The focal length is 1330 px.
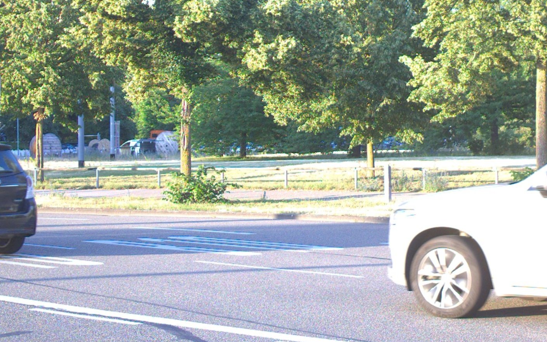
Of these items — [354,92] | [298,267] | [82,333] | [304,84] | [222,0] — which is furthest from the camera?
[354,92]

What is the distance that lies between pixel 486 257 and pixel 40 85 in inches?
1377

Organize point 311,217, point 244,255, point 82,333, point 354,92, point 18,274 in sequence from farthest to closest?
point 354,92 → point 311,217 → point 244,255 → point 18,274 → point 82,333

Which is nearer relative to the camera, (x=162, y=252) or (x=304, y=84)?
(x=162, y=252)

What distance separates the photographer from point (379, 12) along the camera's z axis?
1501 inches

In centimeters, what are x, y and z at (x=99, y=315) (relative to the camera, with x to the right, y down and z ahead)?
(-155, 128, 1191)

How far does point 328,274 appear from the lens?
15839 millimetres

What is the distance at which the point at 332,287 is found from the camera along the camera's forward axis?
14.5 meters

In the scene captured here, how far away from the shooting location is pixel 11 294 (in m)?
13.5

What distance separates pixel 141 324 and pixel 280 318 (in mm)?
1252

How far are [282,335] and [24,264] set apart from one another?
718 cm

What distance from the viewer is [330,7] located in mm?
33145

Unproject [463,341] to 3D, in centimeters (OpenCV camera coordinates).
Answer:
(149, 133, 1044)

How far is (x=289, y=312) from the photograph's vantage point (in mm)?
12162

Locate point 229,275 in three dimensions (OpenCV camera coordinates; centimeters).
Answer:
(-51, 121, 1563)

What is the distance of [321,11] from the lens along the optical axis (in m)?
33.2

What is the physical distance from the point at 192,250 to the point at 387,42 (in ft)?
66.4

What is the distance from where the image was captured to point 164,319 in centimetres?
1158

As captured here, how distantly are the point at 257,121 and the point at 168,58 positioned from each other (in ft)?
144

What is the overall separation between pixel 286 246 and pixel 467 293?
897 cm

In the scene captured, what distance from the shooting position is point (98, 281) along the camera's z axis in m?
14.9

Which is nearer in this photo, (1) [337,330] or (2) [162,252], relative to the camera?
(1) [337,330]
